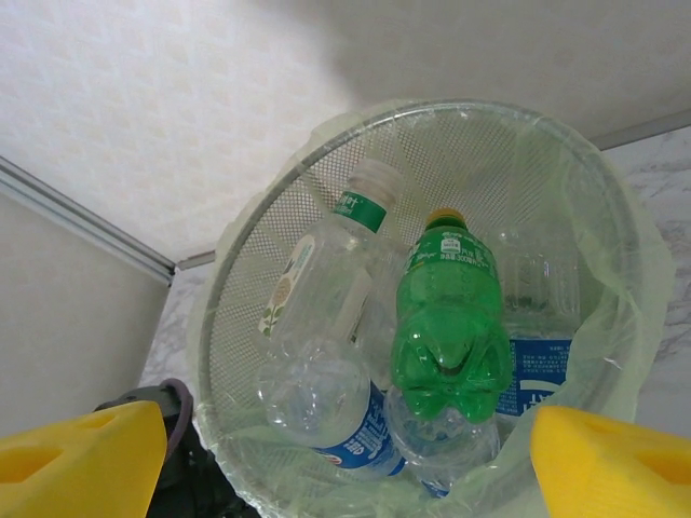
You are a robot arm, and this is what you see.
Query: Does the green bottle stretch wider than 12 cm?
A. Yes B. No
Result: B
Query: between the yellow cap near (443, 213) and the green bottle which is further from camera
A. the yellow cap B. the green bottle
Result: A
